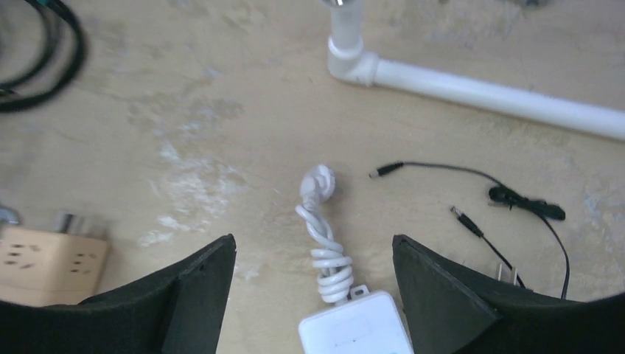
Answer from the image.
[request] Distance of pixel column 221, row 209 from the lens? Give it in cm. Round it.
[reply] Approx. 31 cm
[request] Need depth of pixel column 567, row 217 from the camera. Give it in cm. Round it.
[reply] Approx. 30 cm
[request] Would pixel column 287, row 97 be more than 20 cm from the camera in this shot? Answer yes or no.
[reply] Yes
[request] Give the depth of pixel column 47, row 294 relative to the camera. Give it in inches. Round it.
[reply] Approx. 9 in
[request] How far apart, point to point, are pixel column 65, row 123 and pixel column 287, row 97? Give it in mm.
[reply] Approx. 243 mm
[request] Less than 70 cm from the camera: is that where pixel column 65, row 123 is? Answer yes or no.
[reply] Yes
